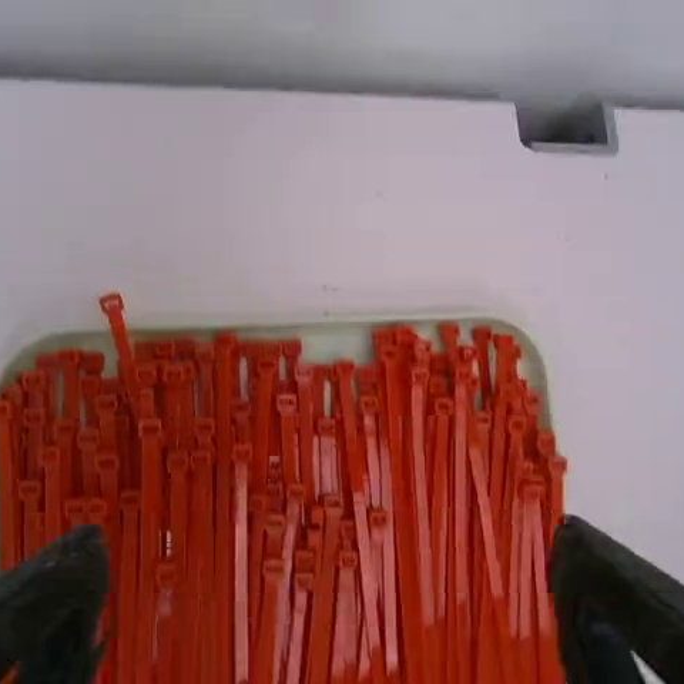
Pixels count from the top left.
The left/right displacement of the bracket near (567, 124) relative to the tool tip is 6.0 inches to the right.
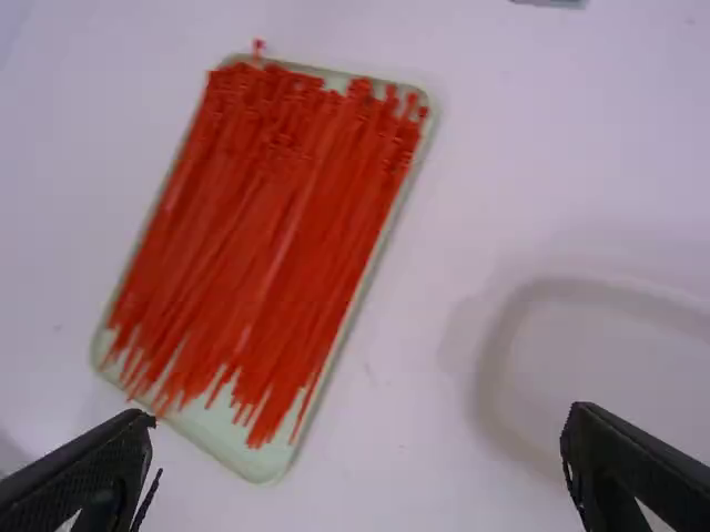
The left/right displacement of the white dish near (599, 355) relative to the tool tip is 6.6 inches to the right.
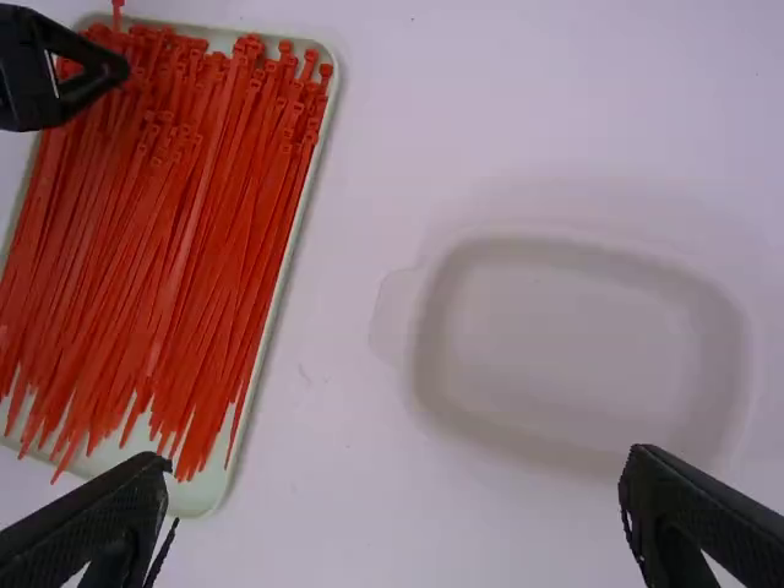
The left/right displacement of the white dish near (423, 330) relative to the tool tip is 0.7 inches to the right.
